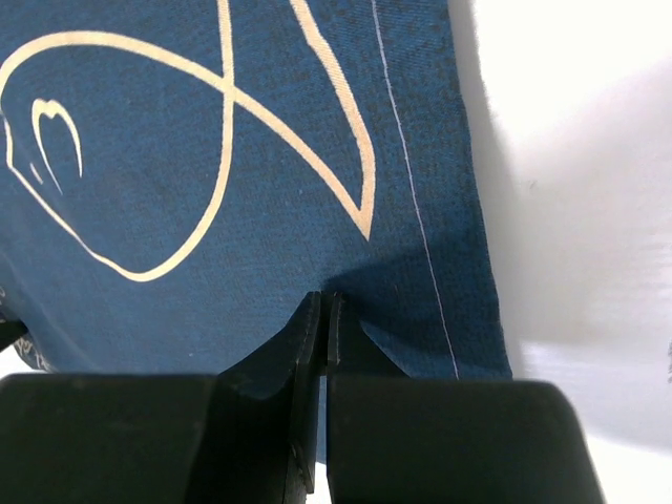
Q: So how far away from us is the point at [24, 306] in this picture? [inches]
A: 13 inches
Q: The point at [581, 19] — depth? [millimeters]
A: 78 millimeters
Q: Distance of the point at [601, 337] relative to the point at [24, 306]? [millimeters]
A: 387 millimeters
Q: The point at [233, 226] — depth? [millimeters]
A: 154 millimeters
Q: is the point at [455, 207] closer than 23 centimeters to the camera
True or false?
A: true
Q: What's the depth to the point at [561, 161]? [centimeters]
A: 9 centimeters
